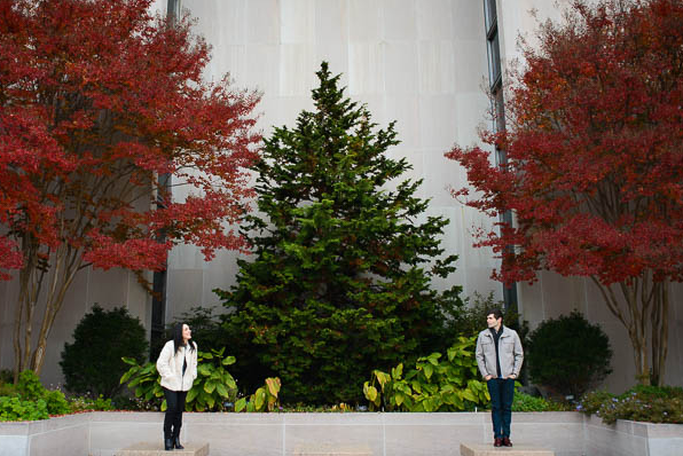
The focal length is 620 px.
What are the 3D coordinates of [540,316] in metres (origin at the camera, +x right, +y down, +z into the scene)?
(3.43, 1.54, 10.82)

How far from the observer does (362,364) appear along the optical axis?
9.58m

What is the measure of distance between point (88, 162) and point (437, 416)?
20.1 feet

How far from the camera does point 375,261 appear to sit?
33.3ft

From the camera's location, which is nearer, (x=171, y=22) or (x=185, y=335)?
(x=185, y=335)

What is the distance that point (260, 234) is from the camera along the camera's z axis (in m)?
11.5

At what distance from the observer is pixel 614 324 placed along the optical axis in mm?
10868

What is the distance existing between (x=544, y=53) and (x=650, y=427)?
20.5ft

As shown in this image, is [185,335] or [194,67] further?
[194,67]

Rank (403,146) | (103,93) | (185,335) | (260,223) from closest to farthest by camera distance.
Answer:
(185,335), (103,93), (260,223), (403,146)

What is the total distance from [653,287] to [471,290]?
3583mm

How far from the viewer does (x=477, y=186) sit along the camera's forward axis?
9.75 metres

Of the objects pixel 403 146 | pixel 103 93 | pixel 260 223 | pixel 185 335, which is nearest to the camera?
pixel 185 335

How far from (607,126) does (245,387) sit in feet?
23.0

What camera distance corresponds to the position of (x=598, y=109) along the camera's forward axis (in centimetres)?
879

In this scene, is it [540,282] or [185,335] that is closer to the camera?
[185,335]

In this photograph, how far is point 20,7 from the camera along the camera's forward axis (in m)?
9.02

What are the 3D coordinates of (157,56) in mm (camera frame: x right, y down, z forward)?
(-2739, -2548, 9205)

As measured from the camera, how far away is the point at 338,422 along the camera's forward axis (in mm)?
8312

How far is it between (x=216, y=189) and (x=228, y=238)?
2.94 metres

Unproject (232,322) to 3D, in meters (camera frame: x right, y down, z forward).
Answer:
(-1.69, 1.46, 9.52)

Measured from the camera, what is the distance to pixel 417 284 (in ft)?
32.0

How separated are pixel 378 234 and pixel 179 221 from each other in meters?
3.14
